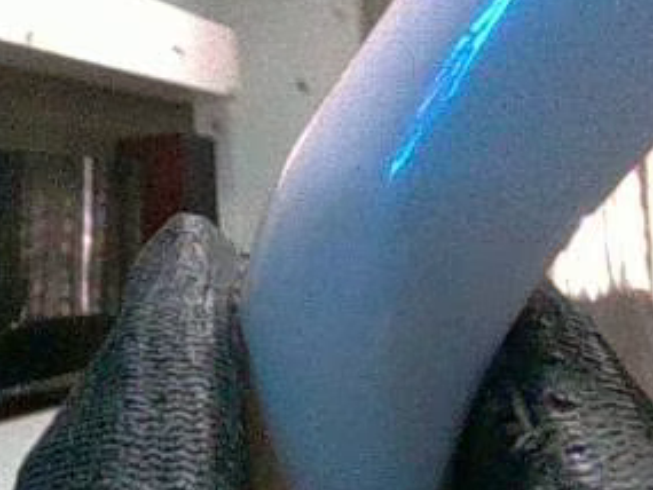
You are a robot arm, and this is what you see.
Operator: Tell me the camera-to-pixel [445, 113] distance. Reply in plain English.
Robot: 6.9 centimeters or so.
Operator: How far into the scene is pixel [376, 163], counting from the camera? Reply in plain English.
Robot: 7.1 centimeters or so.
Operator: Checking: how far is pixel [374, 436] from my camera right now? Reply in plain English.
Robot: The depth is 7.4 centimeters.
